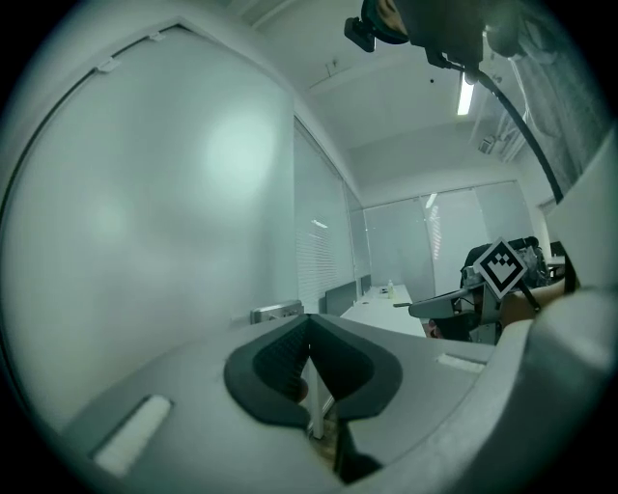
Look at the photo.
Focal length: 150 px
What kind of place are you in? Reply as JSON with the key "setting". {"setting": "office"}
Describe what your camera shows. A fisheye view past dark gripper fingers shows a room with frosted panels, a long white table, a lit ceiling lamp and a marker with a black-and-white pattern.
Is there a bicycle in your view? No, I don't see a bicycle.
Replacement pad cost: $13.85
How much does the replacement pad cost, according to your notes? It costs $13.85.
Kindly provide the distance between pixel (386, 185) and the point at (278, 312). 2.97 m.
